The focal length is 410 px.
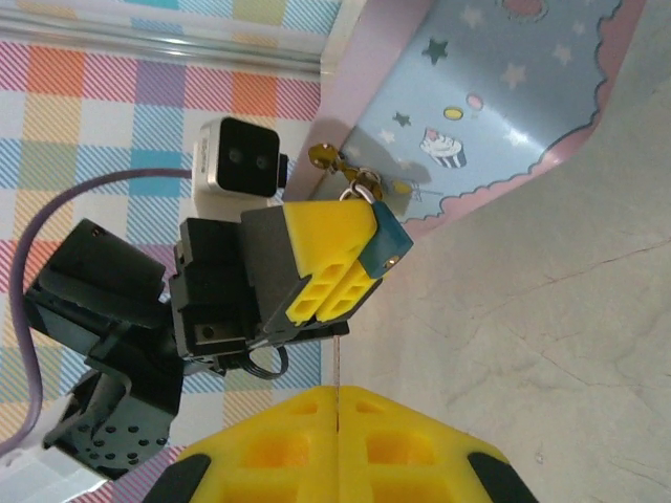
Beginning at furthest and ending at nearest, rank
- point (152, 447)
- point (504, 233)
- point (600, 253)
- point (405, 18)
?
1. point (152, 447)
2. point (504, 233)
3. point (600, 253)
4. point (405, 18)

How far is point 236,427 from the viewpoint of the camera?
7.3 centimetres

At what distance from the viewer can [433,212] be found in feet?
0.60

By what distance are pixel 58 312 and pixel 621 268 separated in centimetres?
29.0

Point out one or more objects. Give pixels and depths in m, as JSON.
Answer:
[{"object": "key", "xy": [364, 182], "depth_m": 0.181}, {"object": "tin", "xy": [503, 94], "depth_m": 0.120}, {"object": "padlock", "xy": [389, 243], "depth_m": 0.169}]

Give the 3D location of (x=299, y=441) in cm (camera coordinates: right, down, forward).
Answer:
(-0.5, 3.3, 7.1)

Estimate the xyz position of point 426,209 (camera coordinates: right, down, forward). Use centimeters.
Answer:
(4.2, -1.9, 18.3)

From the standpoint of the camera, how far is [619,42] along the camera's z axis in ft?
0.40

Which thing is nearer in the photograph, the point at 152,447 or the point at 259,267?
the point at 259,267

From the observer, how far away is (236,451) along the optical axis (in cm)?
6.5

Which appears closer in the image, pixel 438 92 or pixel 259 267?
pixel 438 92

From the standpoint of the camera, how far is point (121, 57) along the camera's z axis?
2.490 feet

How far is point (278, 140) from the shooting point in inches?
9.79

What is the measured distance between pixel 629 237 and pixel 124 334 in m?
0.27

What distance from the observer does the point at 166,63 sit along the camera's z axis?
77.9 cm

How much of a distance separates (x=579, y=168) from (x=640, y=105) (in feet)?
0.12

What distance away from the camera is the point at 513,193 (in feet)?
0.79

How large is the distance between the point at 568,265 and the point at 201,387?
0.67 meters
